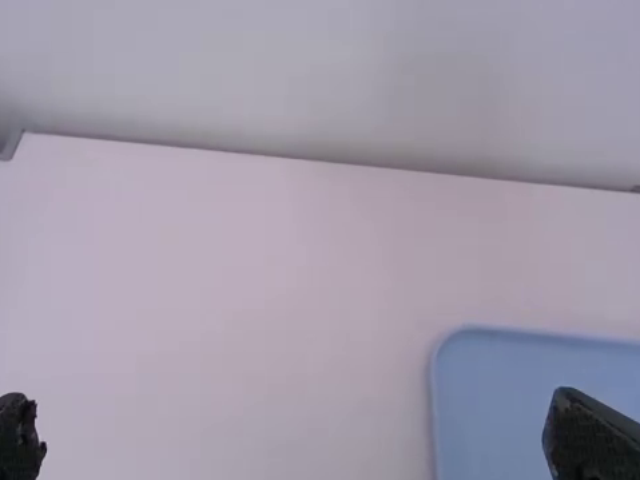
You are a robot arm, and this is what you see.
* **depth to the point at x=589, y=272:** 41.4 centimeters
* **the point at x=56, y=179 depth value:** 39.8 centimeters
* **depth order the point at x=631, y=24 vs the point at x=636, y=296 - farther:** The point at x=636, y=296
